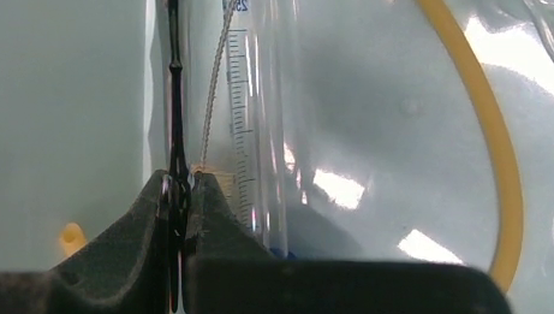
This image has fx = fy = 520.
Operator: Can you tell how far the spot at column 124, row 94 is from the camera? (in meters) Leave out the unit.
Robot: 0.16
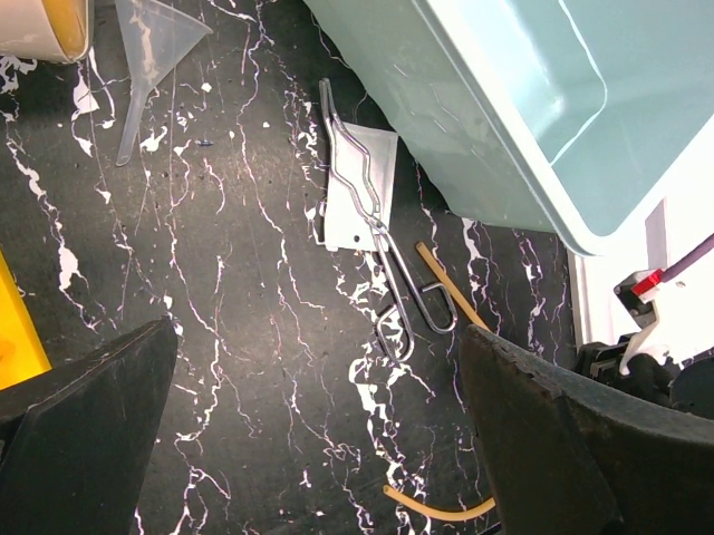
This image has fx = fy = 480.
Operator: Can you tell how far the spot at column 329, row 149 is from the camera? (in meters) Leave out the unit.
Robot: 0.38
